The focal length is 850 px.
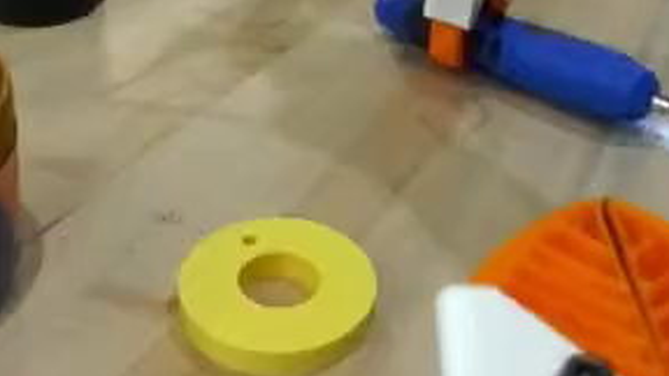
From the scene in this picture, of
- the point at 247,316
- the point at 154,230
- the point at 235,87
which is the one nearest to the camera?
the point at 247,316

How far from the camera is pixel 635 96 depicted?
0.527 meters

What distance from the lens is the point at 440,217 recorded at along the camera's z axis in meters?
0.458

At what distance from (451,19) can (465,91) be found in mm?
51

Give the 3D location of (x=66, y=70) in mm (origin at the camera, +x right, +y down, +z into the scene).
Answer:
(-172, -76, 560)

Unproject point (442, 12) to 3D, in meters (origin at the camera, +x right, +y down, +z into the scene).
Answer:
(0.071, -0.115, 0.548)

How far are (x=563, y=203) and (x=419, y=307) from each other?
0.126m

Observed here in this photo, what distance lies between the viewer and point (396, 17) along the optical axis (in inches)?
23.64

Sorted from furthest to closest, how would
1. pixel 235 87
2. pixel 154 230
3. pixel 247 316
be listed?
pixel 235 87 > pixel 154 230 > pixel 247 316

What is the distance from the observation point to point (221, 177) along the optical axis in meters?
0.475

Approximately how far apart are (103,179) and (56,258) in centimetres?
6.5

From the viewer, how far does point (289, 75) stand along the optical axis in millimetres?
575

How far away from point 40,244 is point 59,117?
118 millimetres

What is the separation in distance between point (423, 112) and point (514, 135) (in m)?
0.061

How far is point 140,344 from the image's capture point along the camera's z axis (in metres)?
0.374

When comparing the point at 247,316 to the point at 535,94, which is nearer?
the point at 247,316

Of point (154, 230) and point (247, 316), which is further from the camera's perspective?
point (154, 230)

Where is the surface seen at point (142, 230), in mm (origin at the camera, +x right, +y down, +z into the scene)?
(-96, 22, 435)

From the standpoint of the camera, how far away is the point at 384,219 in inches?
17.85

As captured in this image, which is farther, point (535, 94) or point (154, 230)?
point (535, 94)

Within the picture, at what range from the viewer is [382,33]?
63.3cm

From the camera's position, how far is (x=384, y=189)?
475 millimetres

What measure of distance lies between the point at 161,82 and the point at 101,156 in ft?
0.292
